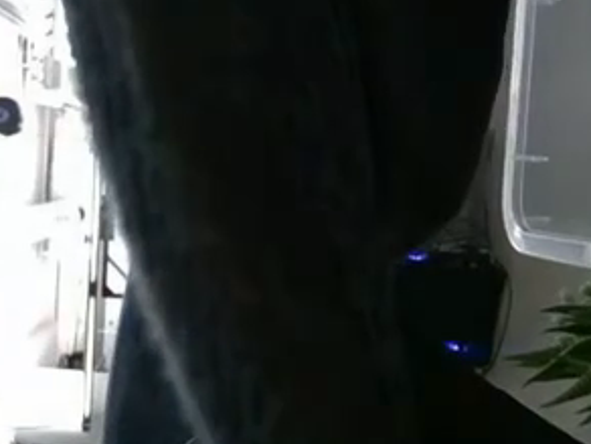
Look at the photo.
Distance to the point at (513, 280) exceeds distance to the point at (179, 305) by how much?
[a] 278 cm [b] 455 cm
a
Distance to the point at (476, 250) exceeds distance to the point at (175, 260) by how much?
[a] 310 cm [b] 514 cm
a
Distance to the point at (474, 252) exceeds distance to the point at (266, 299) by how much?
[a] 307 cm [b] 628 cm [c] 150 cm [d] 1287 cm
a
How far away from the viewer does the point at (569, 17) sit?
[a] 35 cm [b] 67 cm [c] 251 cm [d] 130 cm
a
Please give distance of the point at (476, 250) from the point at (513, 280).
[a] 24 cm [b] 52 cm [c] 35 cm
c
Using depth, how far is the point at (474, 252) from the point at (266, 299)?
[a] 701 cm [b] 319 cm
b
